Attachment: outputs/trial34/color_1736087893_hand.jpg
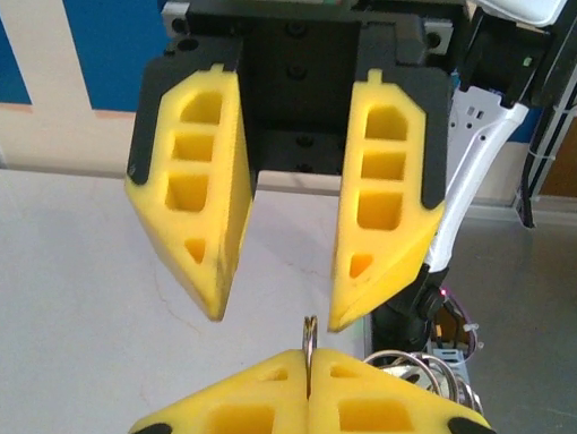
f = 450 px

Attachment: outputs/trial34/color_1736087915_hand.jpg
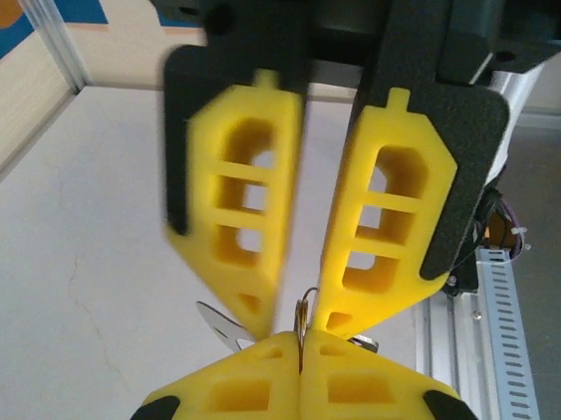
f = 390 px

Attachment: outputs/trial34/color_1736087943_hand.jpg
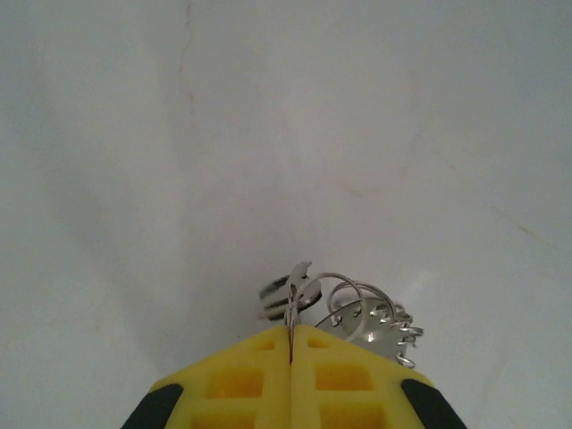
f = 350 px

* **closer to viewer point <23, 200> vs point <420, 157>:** point <23, 200>
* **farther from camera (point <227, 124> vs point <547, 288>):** point <547, 288>
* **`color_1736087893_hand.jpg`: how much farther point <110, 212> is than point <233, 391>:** 706 millimetres
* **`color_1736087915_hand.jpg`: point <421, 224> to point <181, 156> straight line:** 52 millimetres
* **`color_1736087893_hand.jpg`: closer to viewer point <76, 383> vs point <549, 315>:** point <76, 383>
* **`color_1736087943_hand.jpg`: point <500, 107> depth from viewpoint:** 279 millimetres
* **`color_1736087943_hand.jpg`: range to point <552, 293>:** 260 millimetres
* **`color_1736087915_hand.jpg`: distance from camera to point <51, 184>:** 689 millimetres
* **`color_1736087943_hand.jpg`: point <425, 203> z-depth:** 247 millimetres
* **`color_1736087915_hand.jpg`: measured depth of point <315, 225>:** 587 millimetres
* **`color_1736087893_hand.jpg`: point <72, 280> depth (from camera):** 662 millimetres
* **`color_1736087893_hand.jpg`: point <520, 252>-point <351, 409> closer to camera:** point <351, 409>
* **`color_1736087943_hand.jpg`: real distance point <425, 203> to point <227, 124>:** 146 millimetres
